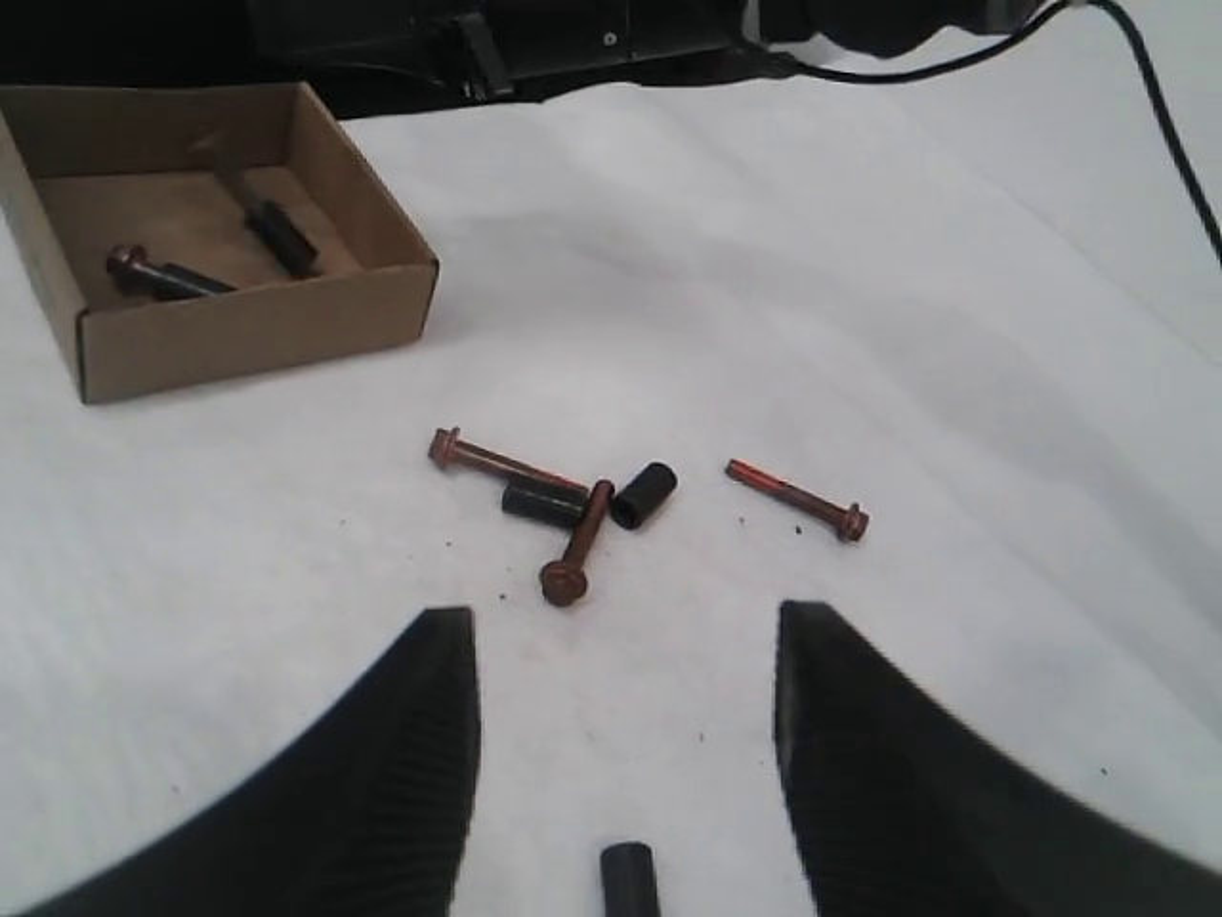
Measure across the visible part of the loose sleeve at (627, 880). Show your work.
Physical size ~ 1.7 cm
Opposite edges: (603, 883), (656, 877)
Apparent size = sqrt((656 - 603)**2 + (883 - 877)**2) = 53 px
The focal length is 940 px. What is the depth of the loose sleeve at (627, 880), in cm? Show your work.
Distance from the camera = focal length * physical size / apparent size = 940 * 1.7 / 53 = 30.2 cm
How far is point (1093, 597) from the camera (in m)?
0.500
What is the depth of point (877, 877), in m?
0.082
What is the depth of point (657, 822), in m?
0.336
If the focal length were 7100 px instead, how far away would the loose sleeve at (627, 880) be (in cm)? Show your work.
Distance from the camera = focal length * physical size / apparent size = 7100 * 1.7 / 53 = 227.7 cm
